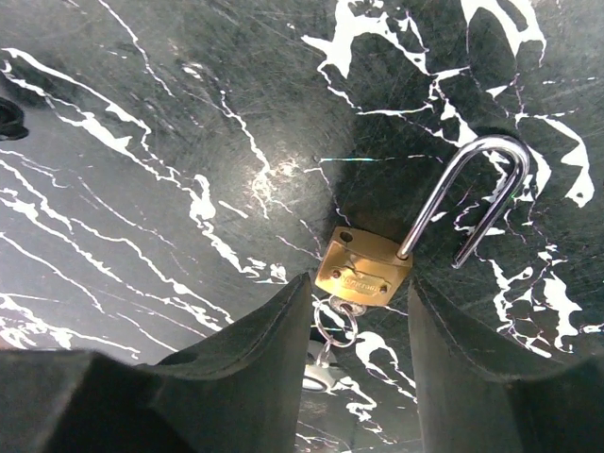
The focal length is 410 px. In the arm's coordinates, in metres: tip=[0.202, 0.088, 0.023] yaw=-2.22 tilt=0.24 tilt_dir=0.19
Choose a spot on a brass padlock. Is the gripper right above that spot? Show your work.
Brass padlock: pixel (367, 263)
Where the gripper would land: (342, 279)
Offset right in the image ~ 0.010 m
Offset up in the image ~ 0.010 m
Image right, in the arm's axes = (cos(yaw), sin(yaw)) = (cos(-2.22), sin(-2.22)) = (-0.605, -0.797)
Image up, in the arm's axes = (-sin(yaw), cos(yaw)) = (0.797, -0.605)
Move = offset right * image right + offset up * image up = 0.010 * (-0.605, -0.797) + 0.010 * (0.797, -0.605) = (0.002, -0.014) m
Goal = tip + move = (0.202, 0.088) + (0.002, -0.014) = (0.204, 0.074) m
Distance to move = sqrt(0.002**2 + (-0.014)**2) = 0.014 m
Lined up (within 0.02 m)? 0.014 < 0.02, so yes
